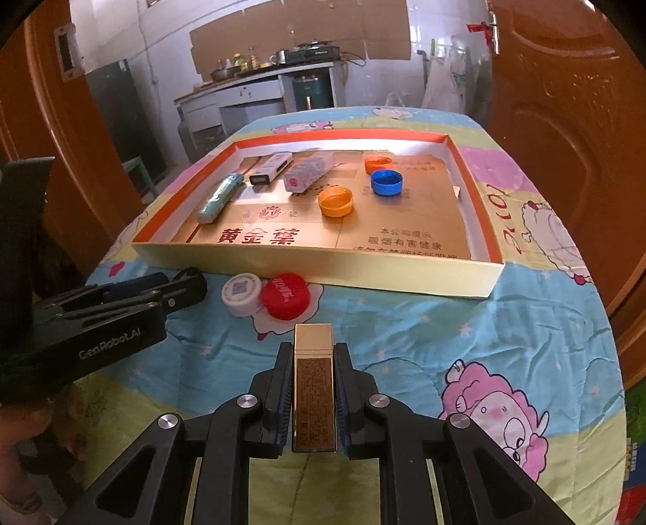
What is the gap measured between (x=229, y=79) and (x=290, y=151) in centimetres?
162.5

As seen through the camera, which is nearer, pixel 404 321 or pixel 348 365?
pixel 348 365

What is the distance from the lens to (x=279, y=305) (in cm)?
15.7

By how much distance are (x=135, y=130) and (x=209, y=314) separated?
2.813m

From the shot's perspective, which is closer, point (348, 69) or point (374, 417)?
point (374, 417)

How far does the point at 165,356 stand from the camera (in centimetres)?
15.1

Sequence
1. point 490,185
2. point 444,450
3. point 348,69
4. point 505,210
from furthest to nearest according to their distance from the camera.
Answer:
point 348,69 > point 490,185 > point 505,210 > point 444,450

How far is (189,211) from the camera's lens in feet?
0.902

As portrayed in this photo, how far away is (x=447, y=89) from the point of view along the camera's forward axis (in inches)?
40.30

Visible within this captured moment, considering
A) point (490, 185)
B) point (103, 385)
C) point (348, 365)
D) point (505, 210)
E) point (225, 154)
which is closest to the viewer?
point (348, 365)

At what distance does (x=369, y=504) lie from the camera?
0.259ft

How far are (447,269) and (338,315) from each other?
70 millimetres

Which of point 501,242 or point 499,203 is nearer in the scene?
point 501,242

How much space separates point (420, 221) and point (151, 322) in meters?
0.201

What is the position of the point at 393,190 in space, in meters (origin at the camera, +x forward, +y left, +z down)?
(0.226, -0.063, -0.066)

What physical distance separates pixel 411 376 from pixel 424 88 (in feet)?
6.850

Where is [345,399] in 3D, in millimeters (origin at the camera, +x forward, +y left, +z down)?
(75, -8, 44)

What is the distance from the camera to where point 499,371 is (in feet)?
0.373

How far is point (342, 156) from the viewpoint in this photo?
31.3cm

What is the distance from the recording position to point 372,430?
64 mm

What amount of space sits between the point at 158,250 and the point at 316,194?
156 millimetres

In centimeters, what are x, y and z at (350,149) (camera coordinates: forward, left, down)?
(32.3, -3.7, -15.0)

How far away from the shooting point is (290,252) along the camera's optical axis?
16.0 centimetres
